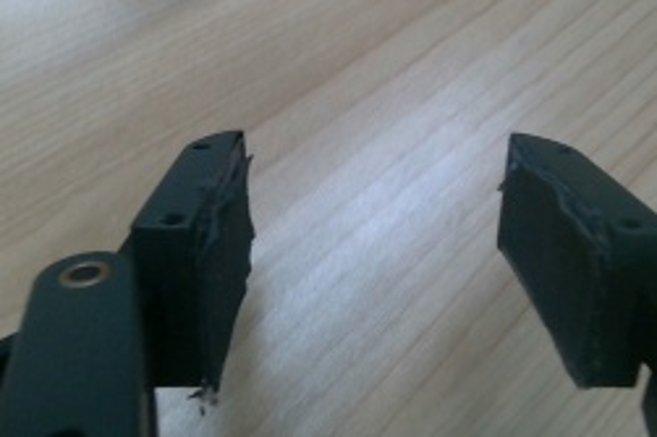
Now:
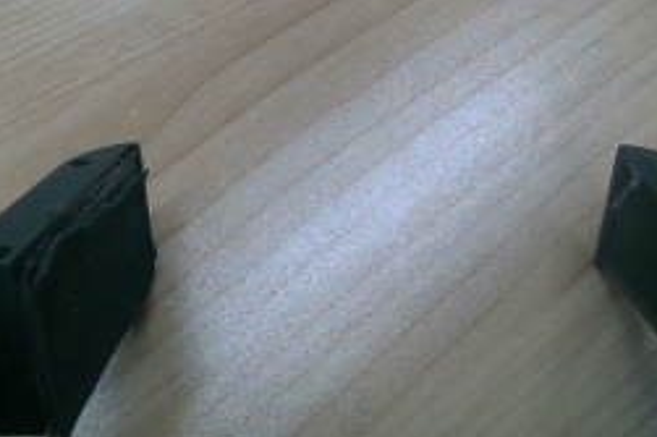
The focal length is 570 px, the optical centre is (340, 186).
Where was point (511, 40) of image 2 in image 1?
[437, 135]
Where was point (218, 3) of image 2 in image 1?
[185, 114]
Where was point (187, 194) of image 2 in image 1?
hidden
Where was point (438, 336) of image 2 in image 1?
[392, 398]
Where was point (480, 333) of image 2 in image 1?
[426, 393]
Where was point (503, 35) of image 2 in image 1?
[431, 131]
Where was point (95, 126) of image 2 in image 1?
[81, 232]
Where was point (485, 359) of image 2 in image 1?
[432, 415]
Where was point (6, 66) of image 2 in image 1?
out of view
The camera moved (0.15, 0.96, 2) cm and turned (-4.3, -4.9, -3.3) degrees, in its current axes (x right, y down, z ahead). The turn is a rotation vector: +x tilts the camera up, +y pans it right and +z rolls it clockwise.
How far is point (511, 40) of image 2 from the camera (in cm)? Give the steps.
In image 1: (437, 135)
Lens distortion: small
Without the rotation = (437, 135) rotated by (4.3, 4.9, 3.3) degrees = (493, 97)
Shift in y = 97 - 40 = 57 px
Pixels from centre = 97 - 186 = -89 px
Depth = (focal length * move down - pixels from centre * move ahead) / shift = (570 * 0.96 - (-89) * 2) / 57 = (547.2 - (-178)) / 57 = 725.2 / 57 = 12.7 cm
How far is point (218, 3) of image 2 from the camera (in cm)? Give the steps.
In image 1: (185, 114)
Lens distortion: small
Without the rotation = (185, 114) rotated by (4.3, 4.9, 3.3) degrees = (240, 64)
Shift in y = 64 - 3 = 61 px
Pixels from centre = 64 - 186 = -122 px
Depth = (focal length * move down - pixels from centre * move ahead) / shift = (570 * 0.96 - (-122) * 2) / 61 = (547.2 - (-244)) / 61 = 791.2 / 61 = 13.0 cm
